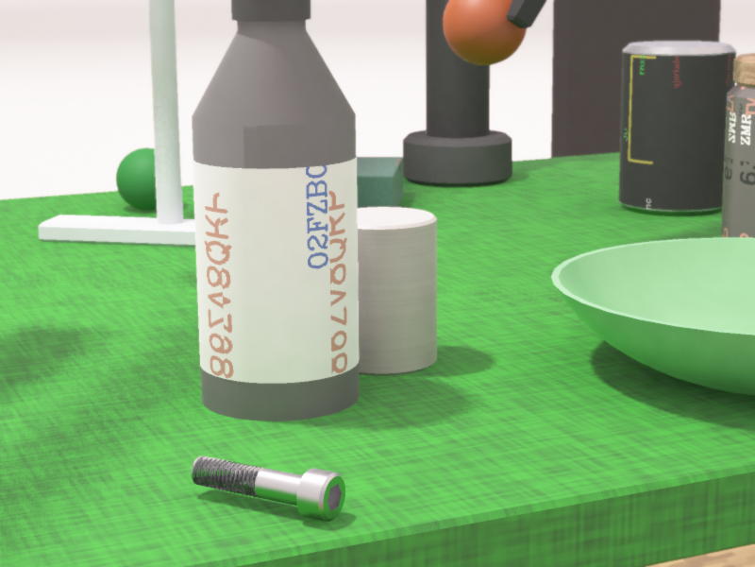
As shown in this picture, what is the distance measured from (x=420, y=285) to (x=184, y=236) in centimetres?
30.4

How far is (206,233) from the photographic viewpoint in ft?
1.842

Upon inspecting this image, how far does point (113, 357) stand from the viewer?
2.147 feet

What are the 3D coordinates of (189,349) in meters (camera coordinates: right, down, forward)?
(-0.084, 0.029, 0.667)

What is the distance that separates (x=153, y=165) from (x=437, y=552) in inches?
22.89

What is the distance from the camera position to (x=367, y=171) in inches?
39.10

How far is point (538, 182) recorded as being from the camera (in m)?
1.121

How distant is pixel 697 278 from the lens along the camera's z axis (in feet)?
2.294

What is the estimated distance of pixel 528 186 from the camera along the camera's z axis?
43.48 inches

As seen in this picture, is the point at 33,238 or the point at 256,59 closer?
the point at 256,59

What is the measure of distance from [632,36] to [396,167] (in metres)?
1.843

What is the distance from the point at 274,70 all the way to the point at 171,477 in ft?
0.502

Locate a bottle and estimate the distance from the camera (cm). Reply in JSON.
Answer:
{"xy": [276, 224], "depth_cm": 54.8}

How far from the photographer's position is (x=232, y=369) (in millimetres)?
565

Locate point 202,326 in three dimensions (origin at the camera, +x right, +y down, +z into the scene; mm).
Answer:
(-68, 17, 575)

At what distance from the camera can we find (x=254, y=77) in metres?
0.546

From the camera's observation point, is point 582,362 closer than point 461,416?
No

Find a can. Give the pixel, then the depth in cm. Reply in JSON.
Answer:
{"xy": [674, 127], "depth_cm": 96.2}
